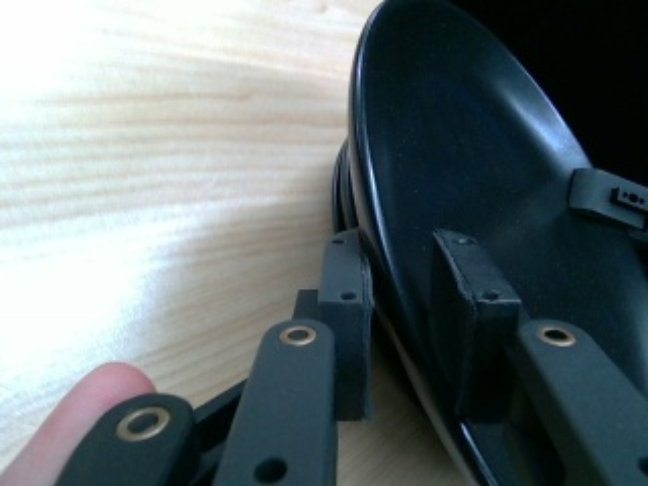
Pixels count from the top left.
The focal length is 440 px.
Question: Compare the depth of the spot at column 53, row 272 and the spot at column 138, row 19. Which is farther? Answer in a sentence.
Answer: Comparing the spot at column 53, row 272 with the spot at column 138, row 19, the object at greater depth is the spot at column 138, row 19.

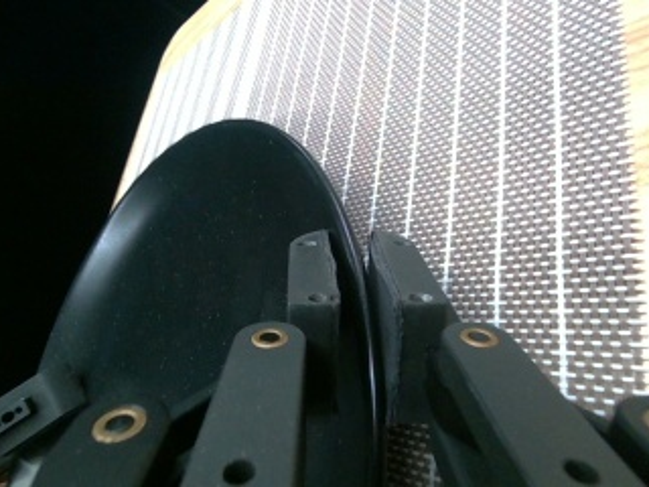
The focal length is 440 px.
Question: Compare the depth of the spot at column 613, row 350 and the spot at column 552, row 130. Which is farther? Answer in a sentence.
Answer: Comparing the spot at column 613, row 350 with the spot at column 552, row 130, the object at greater depth is the spot at column 552, row 130.

